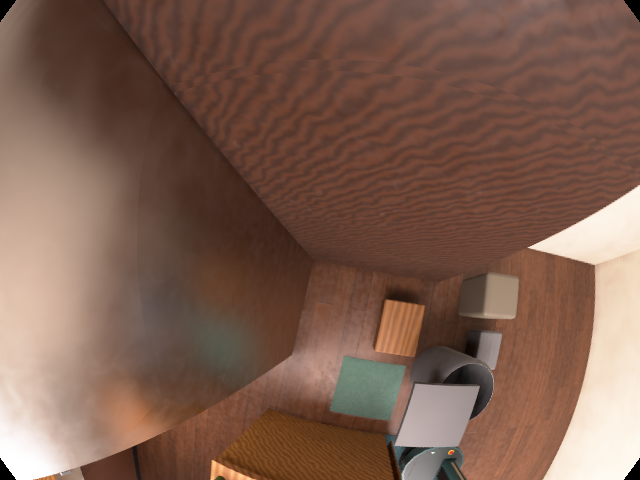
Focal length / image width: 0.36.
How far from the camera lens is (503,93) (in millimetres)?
209

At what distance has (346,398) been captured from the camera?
1534 mm

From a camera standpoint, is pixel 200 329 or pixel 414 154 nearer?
pixel 414 154

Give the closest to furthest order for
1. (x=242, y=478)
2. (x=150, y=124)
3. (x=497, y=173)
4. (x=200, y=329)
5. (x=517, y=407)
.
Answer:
(x=150, y=124) < (x=497, y=173) < (x=200, y=329) < (x=242, y=478) < (x=517, y=407)

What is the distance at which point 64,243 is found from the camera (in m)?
0.20

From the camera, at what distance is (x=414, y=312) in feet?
4.87

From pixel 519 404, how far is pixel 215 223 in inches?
107.71

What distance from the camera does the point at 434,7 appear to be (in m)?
0.14

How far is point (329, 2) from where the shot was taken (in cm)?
16.8

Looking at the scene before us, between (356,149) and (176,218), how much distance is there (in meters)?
0.41

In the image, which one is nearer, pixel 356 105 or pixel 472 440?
pixel 356 105

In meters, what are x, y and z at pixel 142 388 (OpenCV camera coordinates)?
(-0.404, 0.338, 0.344)

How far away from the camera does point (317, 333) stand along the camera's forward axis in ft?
5.69

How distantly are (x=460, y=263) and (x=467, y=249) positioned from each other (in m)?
0.26

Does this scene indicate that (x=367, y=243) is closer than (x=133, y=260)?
No

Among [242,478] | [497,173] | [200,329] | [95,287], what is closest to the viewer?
[95,287]

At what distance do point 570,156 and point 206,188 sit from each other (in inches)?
31.77

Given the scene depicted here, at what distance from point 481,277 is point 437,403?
0.88 metres

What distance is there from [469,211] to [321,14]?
0.59 meters

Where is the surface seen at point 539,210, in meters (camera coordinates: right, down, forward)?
(0.581, -0.078, 0.420)

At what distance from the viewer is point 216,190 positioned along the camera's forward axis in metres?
0.57

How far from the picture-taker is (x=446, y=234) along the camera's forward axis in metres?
0.75

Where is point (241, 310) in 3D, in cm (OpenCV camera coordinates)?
(-29.4, 26.4, 81.4)
